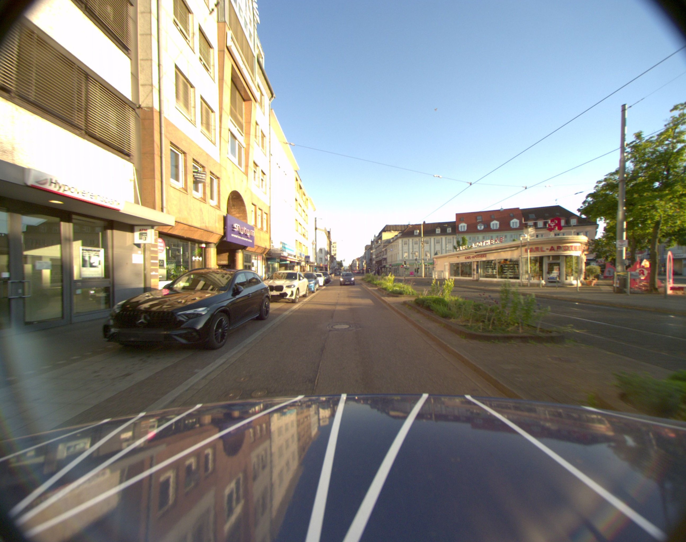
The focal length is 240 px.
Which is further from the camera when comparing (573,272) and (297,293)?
(573,272)

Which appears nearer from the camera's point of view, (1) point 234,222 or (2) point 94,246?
(2) point 94,246

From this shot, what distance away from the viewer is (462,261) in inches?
1289

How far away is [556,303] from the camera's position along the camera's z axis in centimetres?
1147

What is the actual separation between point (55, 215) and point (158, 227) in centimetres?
219

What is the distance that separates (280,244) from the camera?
27.4 m

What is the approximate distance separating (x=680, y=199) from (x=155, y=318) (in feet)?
78.7

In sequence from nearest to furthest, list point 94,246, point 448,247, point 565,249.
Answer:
point 94,246 < point 565,249 < point 448,247

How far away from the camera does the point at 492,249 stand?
25729 mm

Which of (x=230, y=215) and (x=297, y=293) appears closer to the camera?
(x=297, y=293)

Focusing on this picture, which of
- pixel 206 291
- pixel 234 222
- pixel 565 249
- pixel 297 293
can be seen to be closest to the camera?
pixel 206 291

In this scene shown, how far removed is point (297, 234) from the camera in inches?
1441

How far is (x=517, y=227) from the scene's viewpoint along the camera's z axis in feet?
192

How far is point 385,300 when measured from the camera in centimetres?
1265

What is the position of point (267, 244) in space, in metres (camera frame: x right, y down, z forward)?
(-6.68, -2.52, 20.85)

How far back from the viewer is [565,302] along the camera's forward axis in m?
11.5

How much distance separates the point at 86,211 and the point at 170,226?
2.54 meters

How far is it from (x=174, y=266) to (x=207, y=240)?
5.71 m

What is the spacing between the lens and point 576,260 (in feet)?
68.8

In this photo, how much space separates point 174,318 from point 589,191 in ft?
72.3

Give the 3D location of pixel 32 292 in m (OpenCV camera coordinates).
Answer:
(-8.85, 0.53, 6.85)

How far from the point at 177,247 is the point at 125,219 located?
767cm

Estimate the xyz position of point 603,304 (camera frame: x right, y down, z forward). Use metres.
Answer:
(10.86, 1.30, 10.08)
